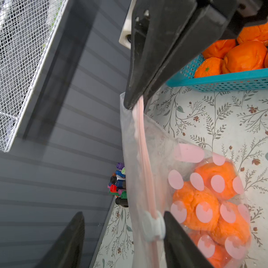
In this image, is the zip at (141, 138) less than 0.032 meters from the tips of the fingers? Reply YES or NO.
NO

